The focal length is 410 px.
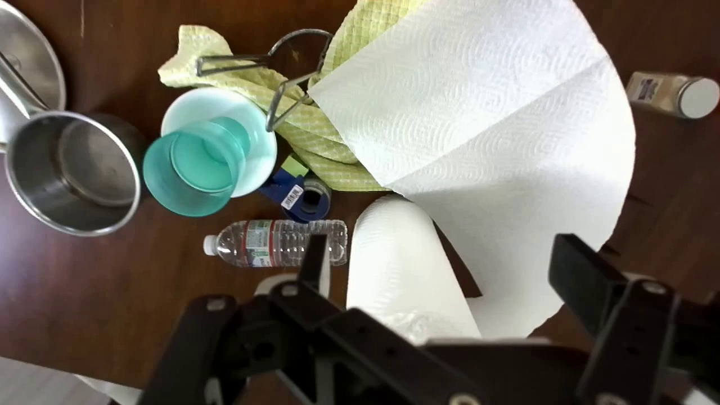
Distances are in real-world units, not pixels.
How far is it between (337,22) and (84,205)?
16.63 inches

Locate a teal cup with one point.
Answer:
(190, 169)

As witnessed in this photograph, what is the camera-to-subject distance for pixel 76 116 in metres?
0.466

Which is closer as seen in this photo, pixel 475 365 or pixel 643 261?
pixel 475 365

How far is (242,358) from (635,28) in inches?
24.86

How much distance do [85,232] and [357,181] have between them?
351 mm

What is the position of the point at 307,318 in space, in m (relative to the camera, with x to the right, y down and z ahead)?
(-0.014, 0.028, 0.102)

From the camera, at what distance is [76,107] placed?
54.1 cm

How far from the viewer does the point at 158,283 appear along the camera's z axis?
63.7cm

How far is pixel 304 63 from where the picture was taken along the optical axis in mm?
524

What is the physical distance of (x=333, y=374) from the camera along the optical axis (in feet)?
0.320

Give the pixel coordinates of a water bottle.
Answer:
(264, 242)

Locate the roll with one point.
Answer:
[405, 264]

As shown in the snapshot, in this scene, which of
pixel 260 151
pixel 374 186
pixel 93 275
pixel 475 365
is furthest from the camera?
pixel 93 275

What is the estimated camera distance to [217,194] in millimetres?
452

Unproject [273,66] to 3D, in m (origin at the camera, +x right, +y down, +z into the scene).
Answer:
(-0.114, -0.176, 0.524)

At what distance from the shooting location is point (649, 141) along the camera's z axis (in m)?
0.571

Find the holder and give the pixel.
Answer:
(275, 106)

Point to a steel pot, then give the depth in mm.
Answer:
(72,174), 566 mm

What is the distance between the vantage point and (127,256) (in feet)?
2.040

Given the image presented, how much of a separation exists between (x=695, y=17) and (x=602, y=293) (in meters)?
0.592
